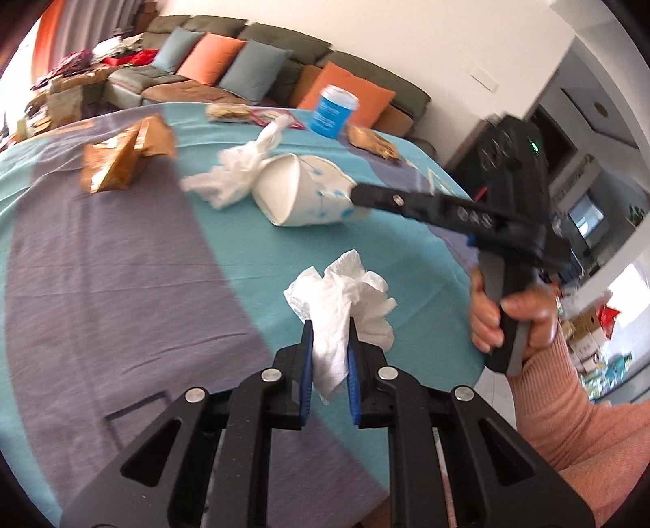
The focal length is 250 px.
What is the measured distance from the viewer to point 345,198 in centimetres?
19.7

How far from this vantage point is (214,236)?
0.516 ft

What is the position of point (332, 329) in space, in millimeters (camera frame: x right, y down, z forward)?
(1, 28, 102)

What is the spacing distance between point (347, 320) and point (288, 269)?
77 millimetres

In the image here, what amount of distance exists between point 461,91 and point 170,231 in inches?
67.35

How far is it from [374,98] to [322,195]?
118.5cm

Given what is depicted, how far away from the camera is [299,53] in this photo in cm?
113.1

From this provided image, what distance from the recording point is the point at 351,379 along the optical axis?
78mm

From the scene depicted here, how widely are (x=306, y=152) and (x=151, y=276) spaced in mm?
239

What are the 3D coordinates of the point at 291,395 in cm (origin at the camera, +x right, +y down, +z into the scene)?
(-1.1, 4.1, 6.8)

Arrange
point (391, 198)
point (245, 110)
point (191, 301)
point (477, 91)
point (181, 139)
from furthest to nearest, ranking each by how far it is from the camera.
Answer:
point (477, 91)
point (245, 110)
point (181, 139)
point (391, 198)
point (191, 301)

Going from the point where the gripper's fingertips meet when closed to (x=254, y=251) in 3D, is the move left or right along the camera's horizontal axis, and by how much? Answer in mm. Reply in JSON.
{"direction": "left", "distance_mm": 51}

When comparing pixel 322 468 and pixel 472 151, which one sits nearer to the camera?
pixel 322 468

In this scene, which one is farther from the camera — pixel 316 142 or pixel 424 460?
pixel 316 142

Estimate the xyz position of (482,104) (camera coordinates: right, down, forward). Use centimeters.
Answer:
(97.0, -99.2, 112.2)

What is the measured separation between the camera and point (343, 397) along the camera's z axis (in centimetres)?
13.1

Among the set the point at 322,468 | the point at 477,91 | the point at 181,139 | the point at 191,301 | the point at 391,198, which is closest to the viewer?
the point at 322,468

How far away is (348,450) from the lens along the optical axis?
0.111 metres

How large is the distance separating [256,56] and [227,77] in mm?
236

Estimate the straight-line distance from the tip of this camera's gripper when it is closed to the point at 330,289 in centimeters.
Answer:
2.6

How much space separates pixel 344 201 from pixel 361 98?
1167 millimetres

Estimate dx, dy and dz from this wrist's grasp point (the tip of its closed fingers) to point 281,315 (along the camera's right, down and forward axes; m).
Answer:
(-0.028, -0.003, 0.015)

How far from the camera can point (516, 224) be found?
0.113 meters

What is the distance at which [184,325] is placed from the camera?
0.114 m

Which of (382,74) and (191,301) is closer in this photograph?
(191,301)

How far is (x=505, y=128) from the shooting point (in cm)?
13.0

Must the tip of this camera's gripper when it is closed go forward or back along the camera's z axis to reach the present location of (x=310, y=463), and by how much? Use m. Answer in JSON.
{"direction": "back", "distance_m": 0.032}
